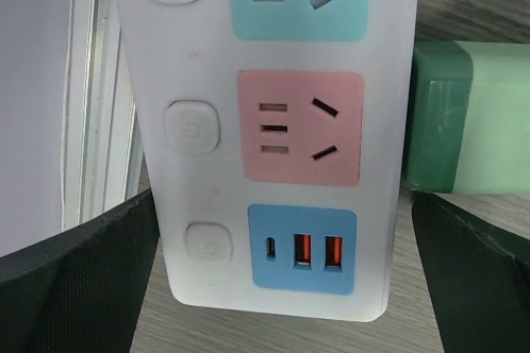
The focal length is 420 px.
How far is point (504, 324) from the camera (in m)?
0.087
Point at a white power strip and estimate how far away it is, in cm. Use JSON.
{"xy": [279, 46], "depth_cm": 10.7}
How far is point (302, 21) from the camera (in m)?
0.103
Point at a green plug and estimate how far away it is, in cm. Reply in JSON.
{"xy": [497, 116], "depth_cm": 10.9}
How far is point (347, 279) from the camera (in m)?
0.135
